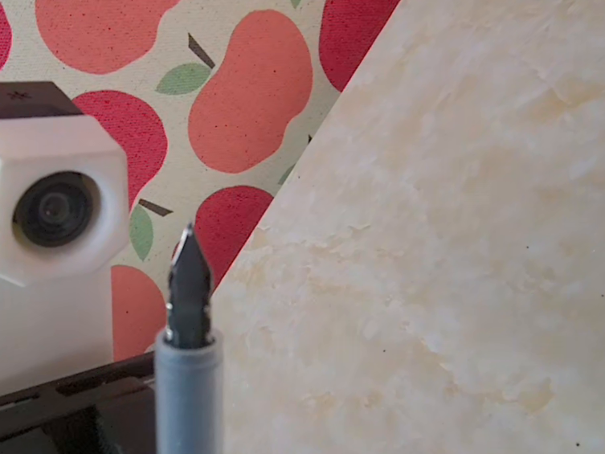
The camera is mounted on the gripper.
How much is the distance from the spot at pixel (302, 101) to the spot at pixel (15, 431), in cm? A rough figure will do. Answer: 62 cm
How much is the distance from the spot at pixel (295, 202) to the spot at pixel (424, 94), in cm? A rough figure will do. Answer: 16 cm
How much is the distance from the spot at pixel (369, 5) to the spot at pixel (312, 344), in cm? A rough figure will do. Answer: 42 cm
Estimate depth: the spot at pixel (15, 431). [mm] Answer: 124 mm
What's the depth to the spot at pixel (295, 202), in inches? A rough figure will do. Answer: 24 in
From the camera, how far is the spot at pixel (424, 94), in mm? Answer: 550 mm
